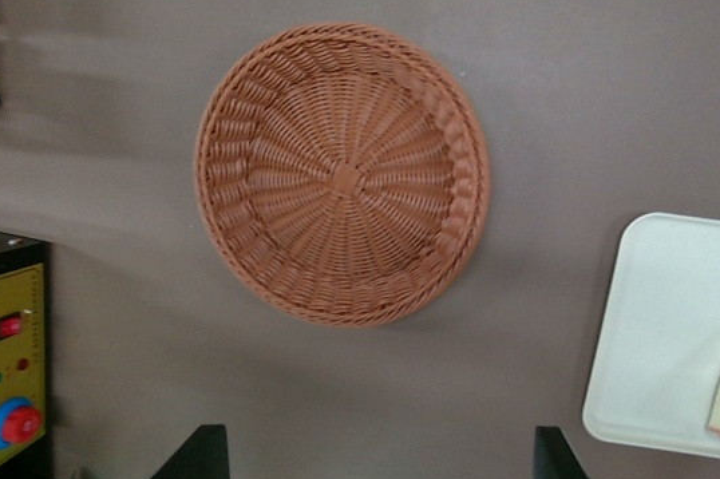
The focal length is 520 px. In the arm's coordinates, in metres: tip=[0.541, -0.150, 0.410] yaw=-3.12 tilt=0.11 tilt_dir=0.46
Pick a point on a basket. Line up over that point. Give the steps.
Basket: pixel (341, 162)
Spot straight below the gripper: (447, 239)
Gap right in the picture ≈ -0.108 m
Gap up in the picture ≈ 0.077 m
Picture right, in the arm's axes = (cos(yaw), sin(yaw)) = (cos(-3.12), sin(-3.12)) = (-1.000, -0.022)
Picture up, in the arm's axes = (-sin(yaw), cos(yaw)) = (0.022, -1.000)
Move = gap right * picture right + gap up * picture up = -0.108 * (-1.000, -0.022) + 0.077 * (0.022, -1.000) = (0.110, -0.075) m
Target = tip + move = (0.541, -0.150) + (0.110, -0.075) = (0.651, -0.225) m
Distance to move = sqrt(0.110^2 + (-0.075)^2) = 0.133 m
Lined up to begin with (within 0.02 m)? 0.133 >= 0.02, so no
